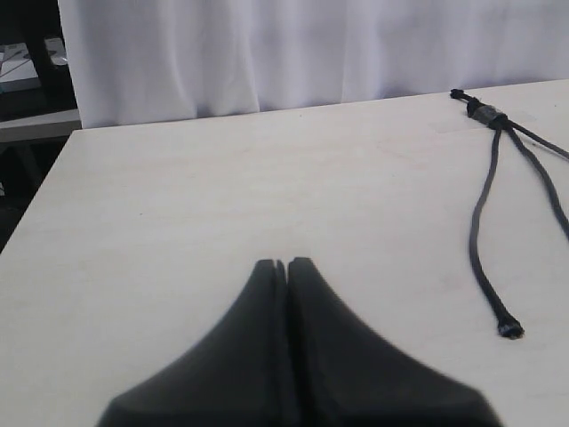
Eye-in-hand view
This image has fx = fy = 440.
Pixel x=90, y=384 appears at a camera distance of thirty-one centimetres.
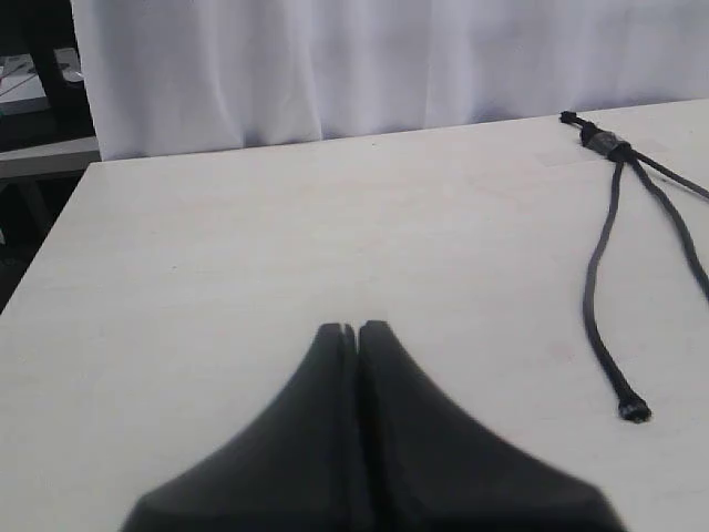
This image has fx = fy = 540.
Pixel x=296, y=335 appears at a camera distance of thirty-nine centimetres.
